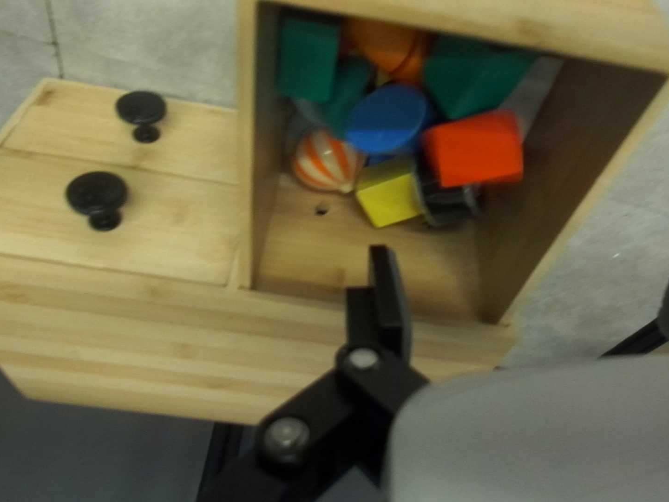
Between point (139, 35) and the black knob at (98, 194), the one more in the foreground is the black knob at (98, 194).
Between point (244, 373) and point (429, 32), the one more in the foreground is point (429, 32).
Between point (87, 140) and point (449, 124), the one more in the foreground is point (449, 124).
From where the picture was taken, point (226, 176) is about 327 mm away.
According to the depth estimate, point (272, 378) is 353 mm from the camera.
